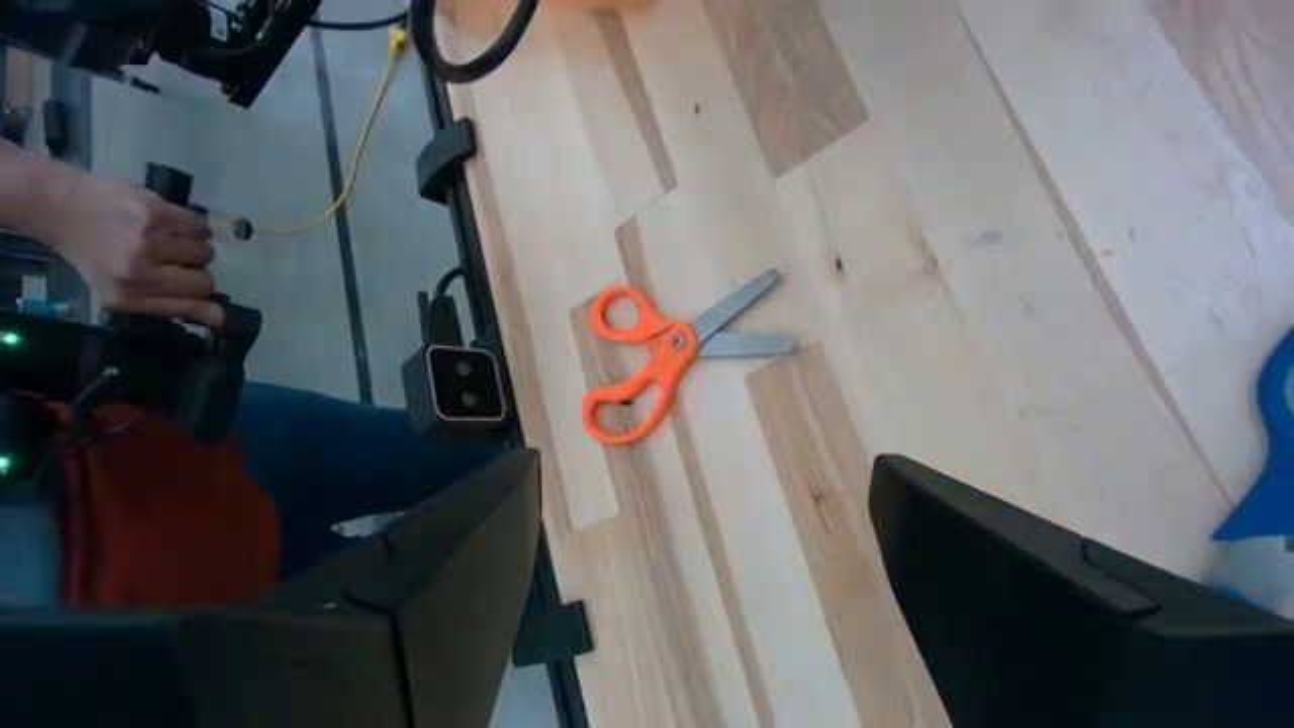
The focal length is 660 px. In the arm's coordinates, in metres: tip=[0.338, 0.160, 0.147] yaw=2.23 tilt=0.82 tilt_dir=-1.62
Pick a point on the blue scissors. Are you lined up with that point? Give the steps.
Blue scissors: pixel (1260, 516)
Spot straight below the gripper: (958, 470)
Error right in the image: about 0.077 m
Error up in the image: about -0.012 m
Image right, in the arm's axes = (cos(yaw), sin(yaw)) = (cos(2.23), sin(2.23)) = (-0.612, 0.790)
Image up, in the arm's axes = (-sin(yaw), cos(yaw)) = (-0.790, -0.612)
Move = error right * image right + error up * image up = 0.077 * (-0.612, 0.790) + (-0.012) * (-0.790, -0.612) = (-0.038, 0.068) m
Goal = tip + move = (0.338, 0.160) + (-0.038, 0.068) = (0.300, 0.228) m
Distance to move = sqrt((-0.038)^2 + 0.068^2) = 0.078 m
Lined up (within 0.02 m)? 0.078 >= 0.02, so no
